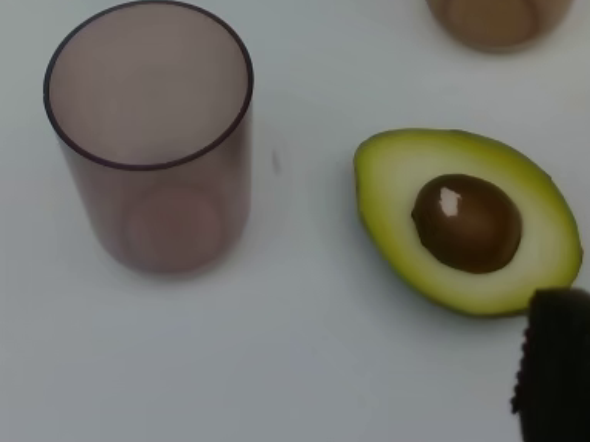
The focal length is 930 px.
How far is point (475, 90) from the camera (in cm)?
42.8
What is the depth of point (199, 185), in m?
0.319
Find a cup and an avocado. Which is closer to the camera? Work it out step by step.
Cup: pixel (148, 136), depth ≈ 39.7 cm
Avocado: pixel (469, 217), depth ≈ 34.1 cm
Comparison: 34.1 < 39.7
Closer: avocado
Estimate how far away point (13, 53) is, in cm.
45.6
